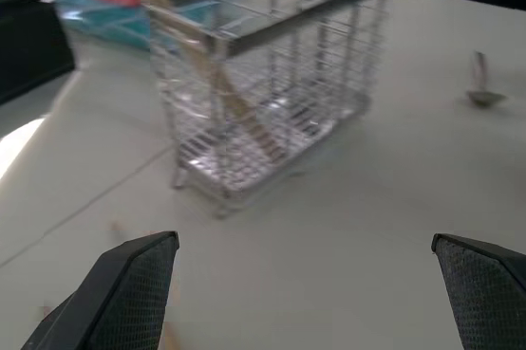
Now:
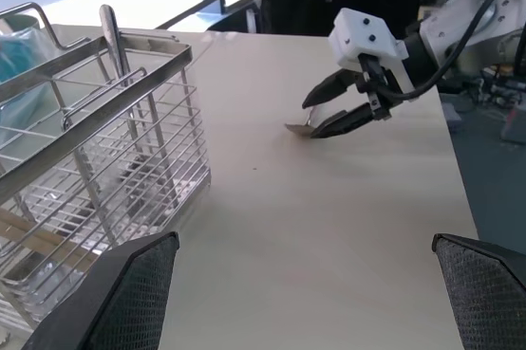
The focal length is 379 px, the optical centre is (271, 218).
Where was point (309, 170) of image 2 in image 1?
[462, 126]
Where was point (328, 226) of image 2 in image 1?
[470, 177]
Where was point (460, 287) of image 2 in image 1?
on the gripper
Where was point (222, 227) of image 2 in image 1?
[368, 152]
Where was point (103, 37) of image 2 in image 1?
out of view
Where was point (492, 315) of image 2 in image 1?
on the gripper
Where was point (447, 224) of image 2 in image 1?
out of view
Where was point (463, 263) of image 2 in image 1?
on the gripper
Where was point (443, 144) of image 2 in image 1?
out of view
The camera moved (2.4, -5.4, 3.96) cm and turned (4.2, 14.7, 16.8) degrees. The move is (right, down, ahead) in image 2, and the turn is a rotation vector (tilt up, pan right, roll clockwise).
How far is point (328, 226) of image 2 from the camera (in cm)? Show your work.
In image 1: (470, 177)
Lens distortion: small
Without the rotation = (470, 177) rotated by (-4.2, -14.7, -16.8) degrees = (345, 170)
Parallax in y = 170 - 226 = -56 px
Pixels from centre = 170 - 218 = -48 px
Depth = (focal length * move down - pixels from centre * move ahead) / parallax = (379 * (-5.4) - (-48) * 3.96) / (-56) = (-2046.6 - (-190.08)) / (-56) = -1856.52 / (-56) = 33.2 cm
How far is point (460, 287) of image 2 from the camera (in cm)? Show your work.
In image 1: it moves with the camera, so can't triangulate
Depth ~ 9.1 cm
